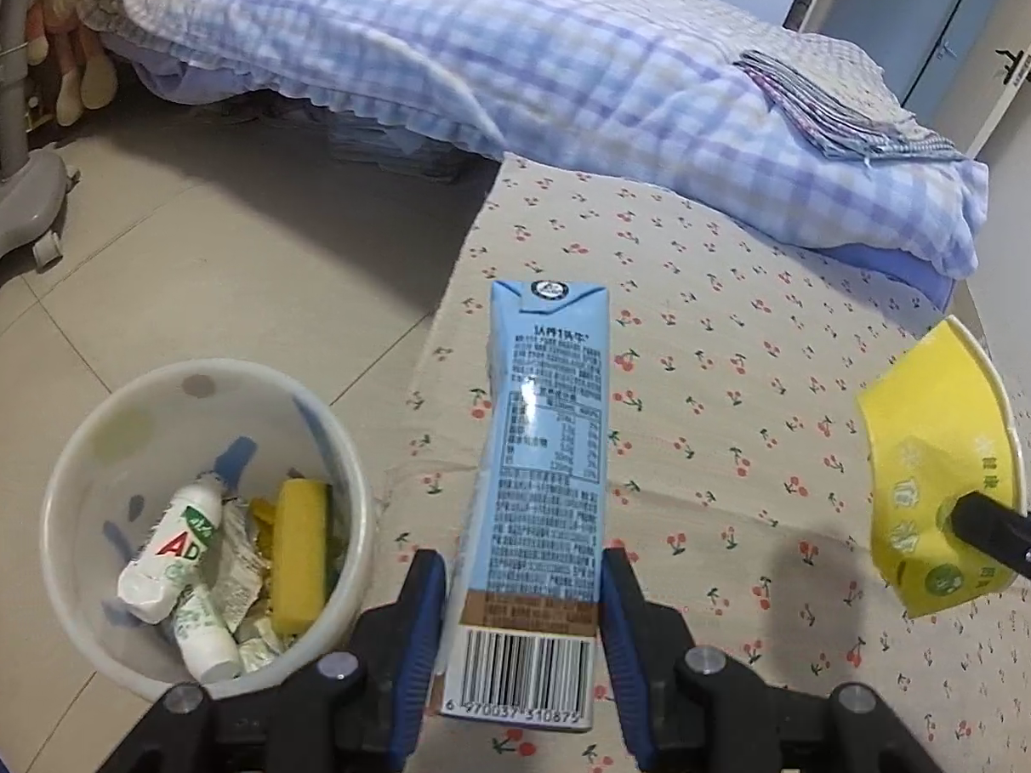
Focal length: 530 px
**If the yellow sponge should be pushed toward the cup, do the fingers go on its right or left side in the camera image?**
Left.

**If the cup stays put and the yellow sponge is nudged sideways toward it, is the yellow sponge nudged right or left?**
Right.

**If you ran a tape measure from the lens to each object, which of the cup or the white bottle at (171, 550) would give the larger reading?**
The white bottle.

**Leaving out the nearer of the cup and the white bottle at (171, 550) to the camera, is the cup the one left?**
No.

